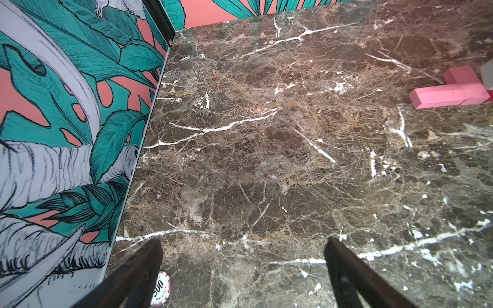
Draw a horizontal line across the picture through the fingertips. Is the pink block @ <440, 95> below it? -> No.
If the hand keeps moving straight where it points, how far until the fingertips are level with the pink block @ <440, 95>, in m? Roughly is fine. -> The pink block @ <440, 95>: 0.22 metres.
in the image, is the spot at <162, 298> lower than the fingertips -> Yes.
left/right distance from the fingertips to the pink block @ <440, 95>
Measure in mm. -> Estimate: 313 millimetres to the right.
